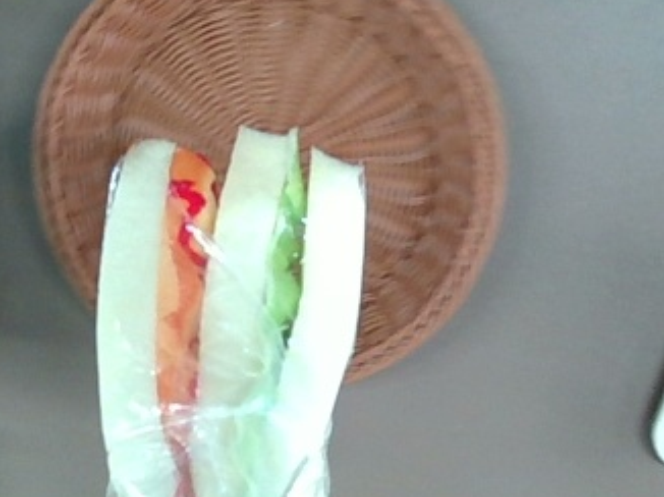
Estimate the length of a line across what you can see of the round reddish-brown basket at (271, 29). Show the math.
Real size ~ 28.5 cm
Edge pixels: (50, 69), (501, 202)
Size in the image = sqrt((501 - 50)**2 + (202 - 69)**2) = 470 px
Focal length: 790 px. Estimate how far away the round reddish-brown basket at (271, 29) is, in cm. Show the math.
Depth = focal length * real size / size in the image = 790 * 28.5 / 470 = 47.9 cm
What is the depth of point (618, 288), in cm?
54.4
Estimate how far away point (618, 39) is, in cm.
49.4
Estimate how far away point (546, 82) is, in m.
0.506
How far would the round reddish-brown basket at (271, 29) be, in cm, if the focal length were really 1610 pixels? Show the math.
Depth = focal length * real size / size in the image = 1610 * 28.5 / 470 = 97.6 cm
